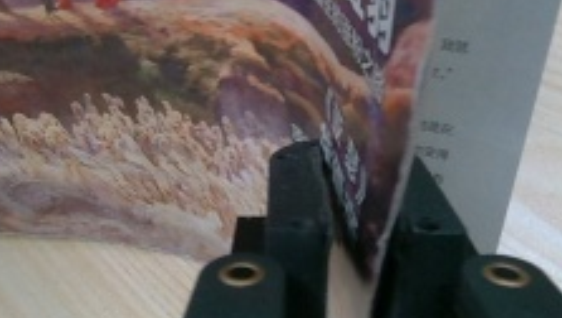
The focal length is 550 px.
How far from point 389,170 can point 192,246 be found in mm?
116

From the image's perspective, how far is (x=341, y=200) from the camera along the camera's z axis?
89mm

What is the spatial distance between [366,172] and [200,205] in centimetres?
9.4

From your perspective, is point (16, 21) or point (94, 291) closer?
point (16, 21)

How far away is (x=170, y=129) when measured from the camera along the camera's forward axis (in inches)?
5.78

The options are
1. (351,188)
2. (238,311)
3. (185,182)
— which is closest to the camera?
(238,311)

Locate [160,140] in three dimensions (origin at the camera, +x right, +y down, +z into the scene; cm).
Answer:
(-3.3, -0.5, 15.2)

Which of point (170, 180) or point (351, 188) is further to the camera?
point (170, 180)

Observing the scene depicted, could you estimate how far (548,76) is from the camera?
20.7 cm

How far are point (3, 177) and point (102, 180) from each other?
0.115 feet

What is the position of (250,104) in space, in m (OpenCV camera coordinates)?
(-0.007, -0.012, 0.123)

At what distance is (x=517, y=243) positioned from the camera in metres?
0.167

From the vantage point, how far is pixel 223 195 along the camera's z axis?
15.7 centimetres

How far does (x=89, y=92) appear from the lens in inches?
5.59

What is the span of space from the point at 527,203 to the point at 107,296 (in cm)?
13.8

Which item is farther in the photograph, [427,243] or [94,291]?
[94,291]

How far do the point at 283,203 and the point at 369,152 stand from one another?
0.015 m

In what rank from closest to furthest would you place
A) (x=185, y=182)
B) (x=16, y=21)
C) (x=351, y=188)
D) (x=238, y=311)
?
(x=238, y=311)
(x=351, y=188)
(x=16, y=21)
(x=185, y=182)

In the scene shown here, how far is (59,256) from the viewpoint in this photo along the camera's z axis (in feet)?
0.619

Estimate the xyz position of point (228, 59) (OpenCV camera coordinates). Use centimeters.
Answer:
(-1.1, -2.1, 11.6)

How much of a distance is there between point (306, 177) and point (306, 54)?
22 mm

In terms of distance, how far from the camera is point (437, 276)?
7.5 cm

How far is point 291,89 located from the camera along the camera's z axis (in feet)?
0.352
